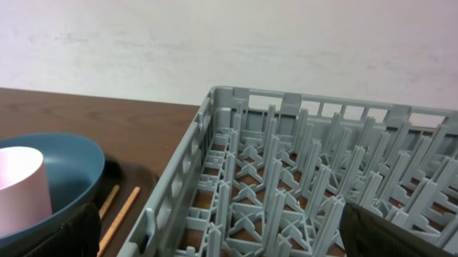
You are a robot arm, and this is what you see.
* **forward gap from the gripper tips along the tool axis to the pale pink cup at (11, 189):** 0.109 metres
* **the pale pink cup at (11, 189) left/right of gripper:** Left
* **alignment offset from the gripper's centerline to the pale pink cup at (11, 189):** 0.186 metres left, 0.068 metres down
